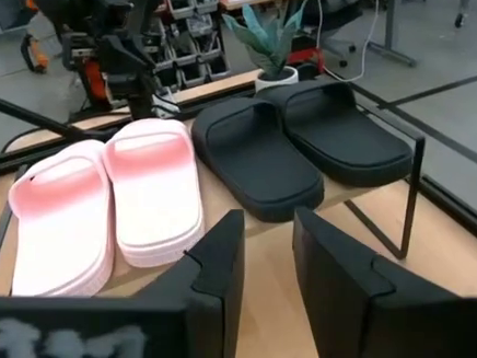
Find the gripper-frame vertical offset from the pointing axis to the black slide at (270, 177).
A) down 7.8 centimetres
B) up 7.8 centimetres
A
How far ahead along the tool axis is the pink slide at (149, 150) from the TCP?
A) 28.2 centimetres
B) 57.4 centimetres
A
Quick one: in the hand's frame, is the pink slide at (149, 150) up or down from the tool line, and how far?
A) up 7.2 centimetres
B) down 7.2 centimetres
B
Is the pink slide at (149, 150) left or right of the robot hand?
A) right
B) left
B
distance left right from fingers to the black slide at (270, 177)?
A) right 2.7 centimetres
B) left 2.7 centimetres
A
